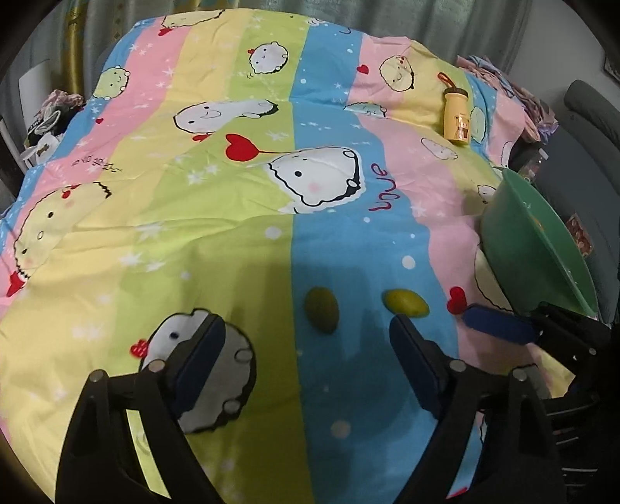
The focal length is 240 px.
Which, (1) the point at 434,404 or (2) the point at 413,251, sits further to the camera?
(2) the point at 413,251

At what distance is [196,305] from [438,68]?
688 mm

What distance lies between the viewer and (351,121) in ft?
1.19

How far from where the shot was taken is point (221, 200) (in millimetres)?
179

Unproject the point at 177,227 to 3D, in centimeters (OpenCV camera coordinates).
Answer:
(-10.0, -1.9, 15.8)

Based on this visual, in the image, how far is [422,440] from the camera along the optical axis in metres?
0.10

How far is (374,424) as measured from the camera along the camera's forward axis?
106mm

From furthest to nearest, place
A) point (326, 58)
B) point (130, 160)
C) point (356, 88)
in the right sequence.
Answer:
point (356, 88) → point (326, 58) → point (130, 160)

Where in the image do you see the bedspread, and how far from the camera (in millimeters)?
[216, 216], 172 millimeters

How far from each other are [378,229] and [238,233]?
109 millimetres

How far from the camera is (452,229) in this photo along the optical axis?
0.21m

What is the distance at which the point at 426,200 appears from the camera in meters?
0.25

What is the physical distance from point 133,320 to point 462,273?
26.0 cm

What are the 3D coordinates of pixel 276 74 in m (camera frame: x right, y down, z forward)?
(-0.069, -0.356, 0.371)

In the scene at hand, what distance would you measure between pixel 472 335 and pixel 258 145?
287mm

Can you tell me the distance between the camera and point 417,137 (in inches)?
14.69

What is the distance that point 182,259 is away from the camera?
147 millimetres

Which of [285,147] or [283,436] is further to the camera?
[285,147]
